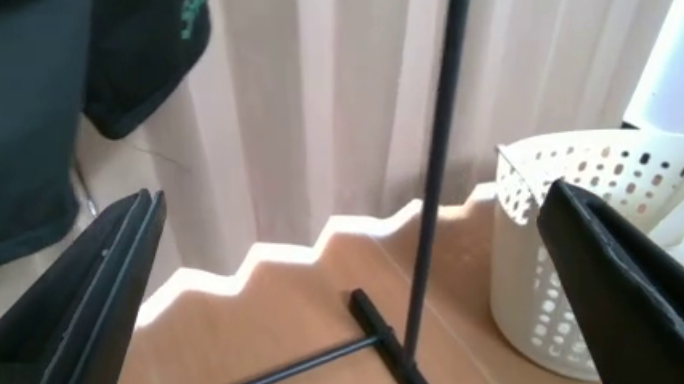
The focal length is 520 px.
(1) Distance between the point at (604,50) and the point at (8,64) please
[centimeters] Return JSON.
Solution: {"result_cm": 131.5}
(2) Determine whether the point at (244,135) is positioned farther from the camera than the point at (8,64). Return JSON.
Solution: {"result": true}
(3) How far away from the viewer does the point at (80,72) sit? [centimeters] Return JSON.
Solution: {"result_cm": 39.4}
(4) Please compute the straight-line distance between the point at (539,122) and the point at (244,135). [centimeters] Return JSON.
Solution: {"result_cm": 75.2}
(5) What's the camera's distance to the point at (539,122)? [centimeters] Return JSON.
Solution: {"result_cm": 134.7}
